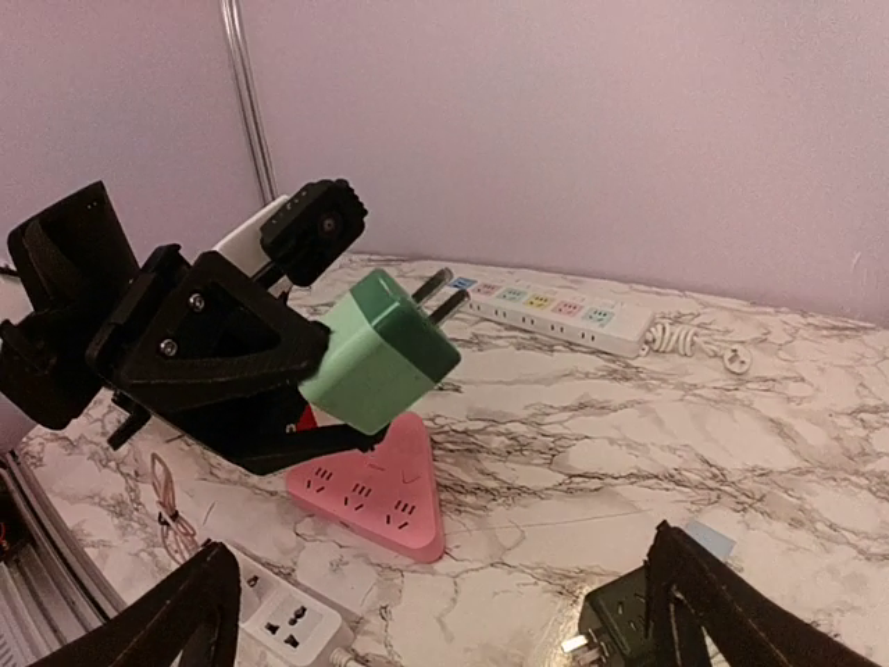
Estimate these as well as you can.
> After a left-right mirror of this image, would the dark green cube adapter sit in the right or left half?
left
> To pass between the plug and the dark green cube adapter without going around either, which side of the dark green cube adapter should the fingers skim past, right or left?
left
> If both were identical tools, which would look smaller to this wrist camera, the dark green cube adapter or the plug?
the dark green cube adapter
> Reading the image line by line, starting at the top like a page of text, which of the dark green cube adapter or the plug comes later?
the dark green cube adapter
